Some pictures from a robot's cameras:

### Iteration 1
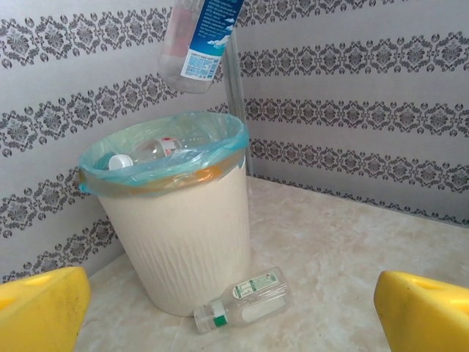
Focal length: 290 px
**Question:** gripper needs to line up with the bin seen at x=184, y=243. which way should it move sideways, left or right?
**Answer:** left

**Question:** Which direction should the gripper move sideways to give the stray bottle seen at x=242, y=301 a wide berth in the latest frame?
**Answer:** left

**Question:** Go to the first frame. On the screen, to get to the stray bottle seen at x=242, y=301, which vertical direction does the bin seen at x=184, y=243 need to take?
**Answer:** down


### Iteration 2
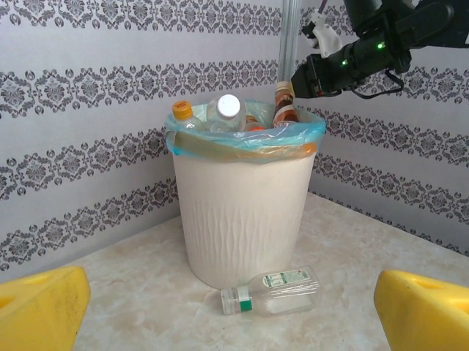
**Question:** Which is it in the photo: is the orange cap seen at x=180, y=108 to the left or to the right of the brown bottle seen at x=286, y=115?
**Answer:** left

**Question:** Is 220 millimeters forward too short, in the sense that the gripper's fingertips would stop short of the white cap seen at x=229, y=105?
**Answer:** yes

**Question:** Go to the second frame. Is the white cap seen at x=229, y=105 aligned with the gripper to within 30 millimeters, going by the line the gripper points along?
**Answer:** yes

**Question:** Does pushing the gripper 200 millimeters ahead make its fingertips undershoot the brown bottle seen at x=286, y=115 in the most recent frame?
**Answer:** yes

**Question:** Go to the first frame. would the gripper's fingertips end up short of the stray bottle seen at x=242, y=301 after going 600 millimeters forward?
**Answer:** no

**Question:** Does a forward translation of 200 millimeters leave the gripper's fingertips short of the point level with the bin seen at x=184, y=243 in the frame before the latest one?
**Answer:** yes

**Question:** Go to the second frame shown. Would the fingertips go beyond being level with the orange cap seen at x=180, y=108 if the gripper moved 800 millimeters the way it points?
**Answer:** yes

